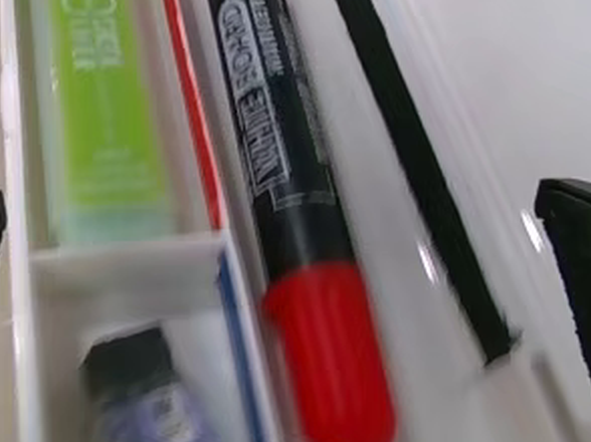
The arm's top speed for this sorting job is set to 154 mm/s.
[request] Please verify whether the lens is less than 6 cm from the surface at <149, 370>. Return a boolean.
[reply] False
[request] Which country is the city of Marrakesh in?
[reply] Morocco
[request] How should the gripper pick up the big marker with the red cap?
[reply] Grip it across the middle of its barrel and lift it straight up.
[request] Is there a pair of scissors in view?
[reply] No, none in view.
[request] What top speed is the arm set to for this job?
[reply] 154 mm/s
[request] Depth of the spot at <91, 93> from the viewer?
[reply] The depth is 15.7 cm.
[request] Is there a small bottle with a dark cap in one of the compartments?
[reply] Yes, there is.
